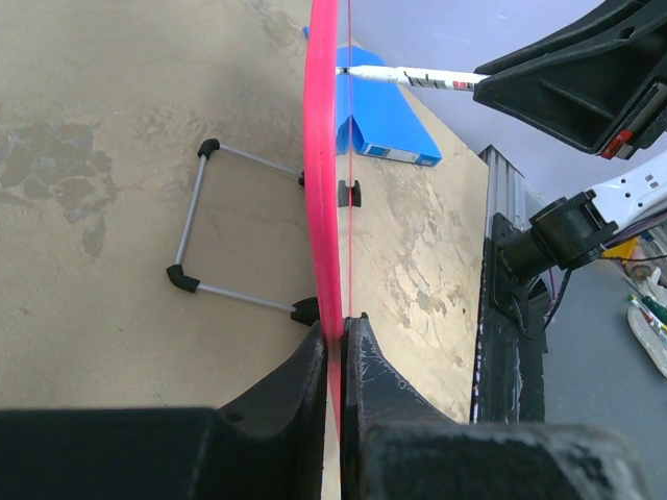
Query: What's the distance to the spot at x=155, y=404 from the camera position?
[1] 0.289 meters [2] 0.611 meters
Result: [1] 0.289 meters
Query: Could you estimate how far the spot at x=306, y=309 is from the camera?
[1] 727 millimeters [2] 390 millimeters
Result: [2] 390 millimeters
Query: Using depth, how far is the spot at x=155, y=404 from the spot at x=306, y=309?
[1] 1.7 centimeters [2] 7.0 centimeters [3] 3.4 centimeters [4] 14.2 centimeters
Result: [4] 14.2 centimeters
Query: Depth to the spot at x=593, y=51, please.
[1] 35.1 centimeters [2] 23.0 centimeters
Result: [2] 23.0 centimeters
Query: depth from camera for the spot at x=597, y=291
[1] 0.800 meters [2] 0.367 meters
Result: [1] 0.800 meters
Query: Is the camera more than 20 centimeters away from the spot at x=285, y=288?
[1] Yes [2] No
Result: [1] Yes
